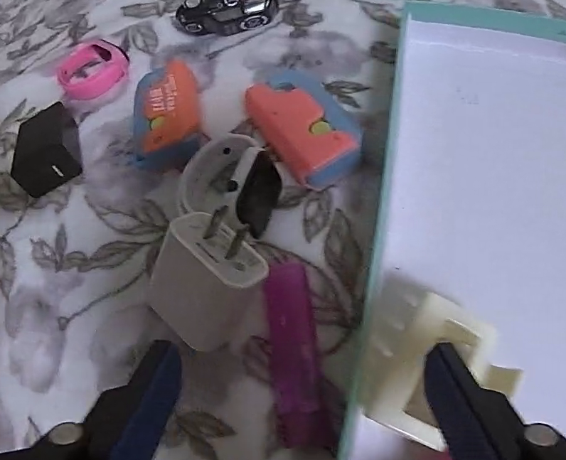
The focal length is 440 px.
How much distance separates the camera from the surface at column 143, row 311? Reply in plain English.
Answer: Along the camera's viewing axis, the surface at column 143, row 311 is 0.207 metres out.
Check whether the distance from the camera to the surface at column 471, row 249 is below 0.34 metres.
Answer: Yes.
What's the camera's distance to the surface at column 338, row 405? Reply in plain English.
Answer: The distance from the camera to the surface at column 338, row 405 comes out to 0.171 metres.
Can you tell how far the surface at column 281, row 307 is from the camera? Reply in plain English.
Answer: The z-distance from the camera to the surface at column 281, row 307 is 0.187 metres.
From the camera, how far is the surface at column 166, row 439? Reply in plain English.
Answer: The distance from the camera to the surface at column 166, row 439 is 0.177 metres.
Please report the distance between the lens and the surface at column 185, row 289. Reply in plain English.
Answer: In camera coordinates, the surface at column 185, row 289 has a depth of 0.171 metres.
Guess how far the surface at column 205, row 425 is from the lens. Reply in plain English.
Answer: The z-distance from the camera to the surface at column 205, row 425 is 0.177 metres.
